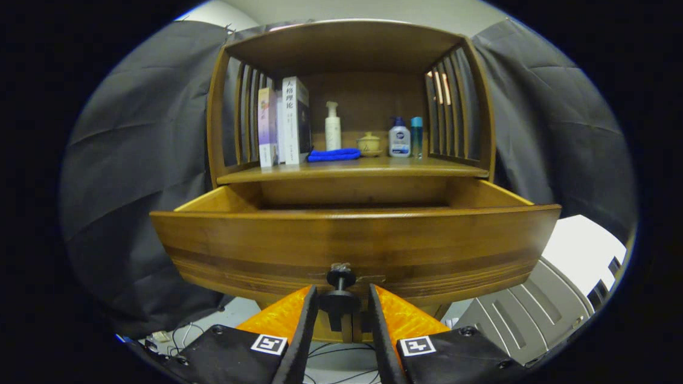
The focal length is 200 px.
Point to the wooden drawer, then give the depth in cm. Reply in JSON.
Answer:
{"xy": [357, 239], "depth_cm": 14.7}

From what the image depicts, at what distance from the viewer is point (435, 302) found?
0.16 metres

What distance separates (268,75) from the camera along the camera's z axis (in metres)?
0.52

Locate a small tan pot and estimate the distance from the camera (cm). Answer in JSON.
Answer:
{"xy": [370, 145], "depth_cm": 53.4}

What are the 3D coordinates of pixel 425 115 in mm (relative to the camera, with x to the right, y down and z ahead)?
(276, -303, 580)

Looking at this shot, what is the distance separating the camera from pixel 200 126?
0.70m

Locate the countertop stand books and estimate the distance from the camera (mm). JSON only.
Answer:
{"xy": [287, 121], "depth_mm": 435}

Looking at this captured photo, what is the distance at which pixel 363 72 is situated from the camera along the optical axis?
1.822 feet

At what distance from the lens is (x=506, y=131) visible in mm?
719

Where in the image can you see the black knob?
[339,290]

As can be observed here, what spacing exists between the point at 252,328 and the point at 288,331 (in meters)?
0.02

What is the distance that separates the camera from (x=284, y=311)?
0.295 ft

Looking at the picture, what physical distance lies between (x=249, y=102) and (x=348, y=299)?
53.6 centimetres

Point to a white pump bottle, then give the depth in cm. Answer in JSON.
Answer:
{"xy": [333, 127], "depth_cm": 52.5}

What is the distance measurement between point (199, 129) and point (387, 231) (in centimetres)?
96.4

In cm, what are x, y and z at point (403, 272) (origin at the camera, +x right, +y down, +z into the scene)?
(5.4, 8.0, 15.3)

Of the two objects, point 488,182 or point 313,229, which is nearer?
point 313,229

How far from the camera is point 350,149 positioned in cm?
49.4

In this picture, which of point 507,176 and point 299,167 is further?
point 507,176

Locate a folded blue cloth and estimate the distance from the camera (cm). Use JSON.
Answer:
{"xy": [333, 156], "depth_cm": 48.6}

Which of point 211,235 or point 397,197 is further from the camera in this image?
point 397,197

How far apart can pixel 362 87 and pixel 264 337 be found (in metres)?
0.70

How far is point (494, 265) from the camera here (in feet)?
0.47
